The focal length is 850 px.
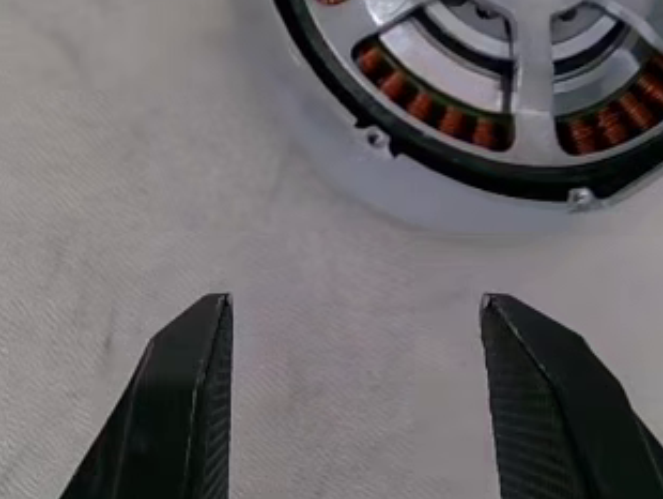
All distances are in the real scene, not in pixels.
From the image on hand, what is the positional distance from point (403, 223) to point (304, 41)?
0.122 ft

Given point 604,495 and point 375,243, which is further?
point 375,243

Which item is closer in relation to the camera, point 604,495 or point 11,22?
point 604,495

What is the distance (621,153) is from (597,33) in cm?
2.1

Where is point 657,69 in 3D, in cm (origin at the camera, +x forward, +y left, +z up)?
(13.7, -5.2, 2.9)

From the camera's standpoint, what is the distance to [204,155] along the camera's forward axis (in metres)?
0.139

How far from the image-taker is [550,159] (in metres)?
0.131

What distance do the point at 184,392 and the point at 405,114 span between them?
64 millimetres

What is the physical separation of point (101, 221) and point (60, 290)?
13 millimetres

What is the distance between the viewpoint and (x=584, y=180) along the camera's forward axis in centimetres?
13.1

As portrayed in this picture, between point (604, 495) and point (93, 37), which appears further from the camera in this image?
point (93, 37)

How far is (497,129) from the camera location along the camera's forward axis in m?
0.131

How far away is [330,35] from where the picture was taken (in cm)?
12.6

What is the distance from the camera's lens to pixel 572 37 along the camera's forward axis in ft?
0.446

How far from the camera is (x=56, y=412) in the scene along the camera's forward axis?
0.414ft

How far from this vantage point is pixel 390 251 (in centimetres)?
14.4

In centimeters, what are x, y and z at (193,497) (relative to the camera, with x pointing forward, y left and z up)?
(6.8, 1.1, -2.0)

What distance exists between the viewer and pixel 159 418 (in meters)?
0.074

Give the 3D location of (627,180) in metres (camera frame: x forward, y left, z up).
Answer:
(0.132, -0.045, 0.011)

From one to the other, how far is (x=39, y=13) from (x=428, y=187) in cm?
7.1

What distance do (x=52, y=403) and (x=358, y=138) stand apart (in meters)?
0.062
